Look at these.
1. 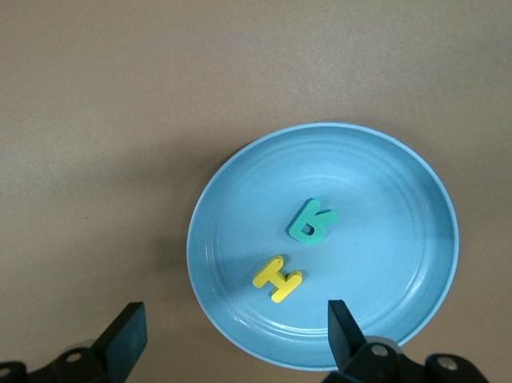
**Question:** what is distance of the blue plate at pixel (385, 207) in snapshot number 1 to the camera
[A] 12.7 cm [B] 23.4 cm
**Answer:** B

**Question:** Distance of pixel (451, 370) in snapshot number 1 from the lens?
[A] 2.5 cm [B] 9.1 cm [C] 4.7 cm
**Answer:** B

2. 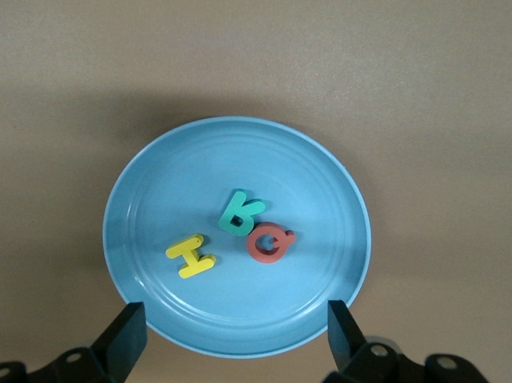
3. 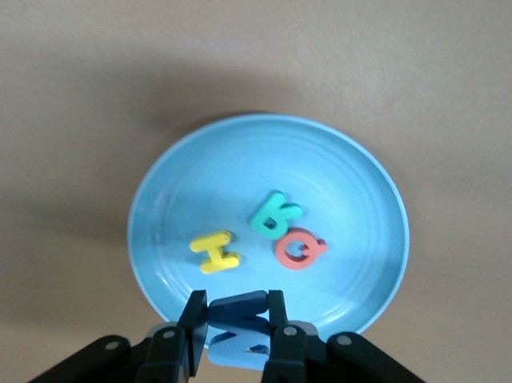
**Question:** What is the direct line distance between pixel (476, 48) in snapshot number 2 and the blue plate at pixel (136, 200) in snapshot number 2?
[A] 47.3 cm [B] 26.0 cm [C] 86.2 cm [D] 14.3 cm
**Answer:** B

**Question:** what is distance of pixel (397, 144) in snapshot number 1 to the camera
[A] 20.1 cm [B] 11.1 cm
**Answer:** A

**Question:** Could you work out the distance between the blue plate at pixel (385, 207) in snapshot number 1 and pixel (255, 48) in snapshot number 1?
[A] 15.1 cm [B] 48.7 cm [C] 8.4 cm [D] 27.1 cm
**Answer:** A

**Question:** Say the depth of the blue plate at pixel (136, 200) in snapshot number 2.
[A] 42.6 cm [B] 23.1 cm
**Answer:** B

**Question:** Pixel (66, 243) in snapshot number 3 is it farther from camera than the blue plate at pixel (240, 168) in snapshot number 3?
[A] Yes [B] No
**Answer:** A

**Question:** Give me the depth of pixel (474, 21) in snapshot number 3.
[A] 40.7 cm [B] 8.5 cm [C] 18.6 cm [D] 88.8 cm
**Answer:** C

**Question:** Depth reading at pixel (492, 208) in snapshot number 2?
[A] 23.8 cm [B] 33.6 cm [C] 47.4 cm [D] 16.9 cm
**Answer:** A

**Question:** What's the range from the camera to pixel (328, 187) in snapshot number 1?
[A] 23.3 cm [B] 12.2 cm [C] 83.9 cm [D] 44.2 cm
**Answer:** A

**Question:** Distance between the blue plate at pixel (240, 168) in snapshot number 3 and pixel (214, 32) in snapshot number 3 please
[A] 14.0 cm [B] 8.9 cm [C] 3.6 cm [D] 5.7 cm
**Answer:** B

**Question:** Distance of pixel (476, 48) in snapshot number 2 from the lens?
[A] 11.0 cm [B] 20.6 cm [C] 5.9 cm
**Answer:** B

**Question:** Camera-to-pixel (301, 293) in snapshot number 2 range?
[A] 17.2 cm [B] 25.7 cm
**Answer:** B

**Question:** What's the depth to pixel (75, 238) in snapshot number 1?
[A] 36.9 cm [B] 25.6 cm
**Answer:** B

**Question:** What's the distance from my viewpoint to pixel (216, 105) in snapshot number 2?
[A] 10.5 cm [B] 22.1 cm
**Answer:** B

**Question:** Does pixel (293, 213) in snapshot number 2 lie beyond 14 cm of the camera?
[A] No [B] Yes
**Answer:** B

